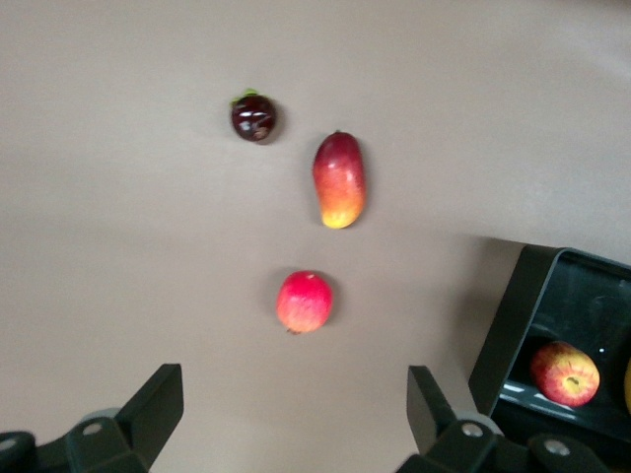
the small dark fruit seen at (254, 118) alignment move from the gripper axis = Left 2.8 inches and up 7.4 inches
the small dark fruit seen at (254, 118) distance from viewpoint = 19.0 inches
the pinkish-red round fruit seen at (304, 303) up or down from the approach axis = Down
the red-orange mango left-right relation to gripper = Right
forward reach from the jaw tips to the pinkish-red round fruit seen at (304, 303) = 12.4 inches
